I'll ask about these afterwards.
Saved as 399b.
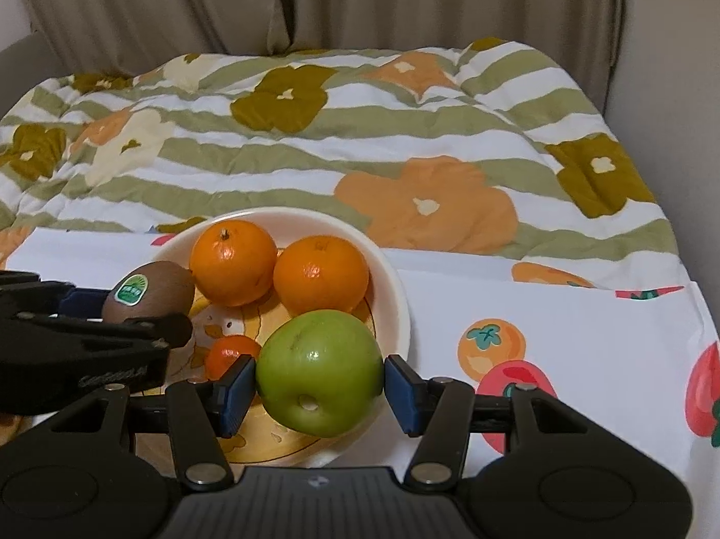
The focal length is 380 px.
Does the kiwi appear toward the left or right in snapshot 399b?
left
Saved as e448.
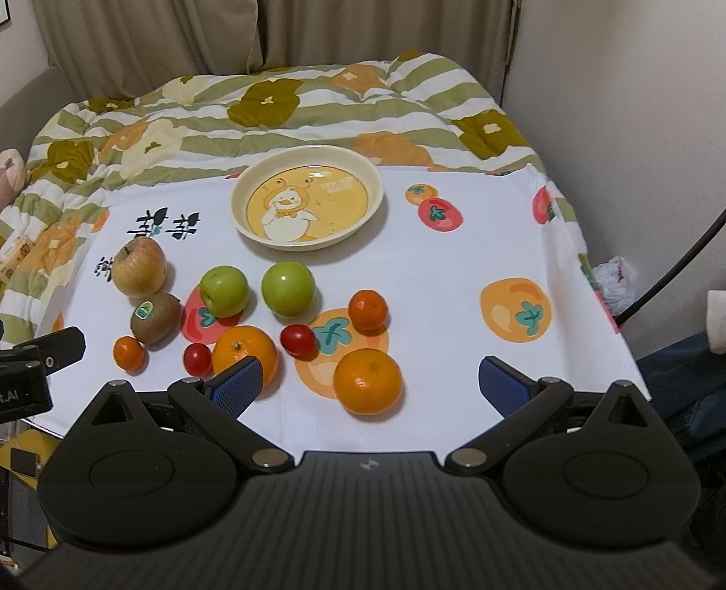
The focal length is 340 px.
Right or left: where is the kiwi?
left
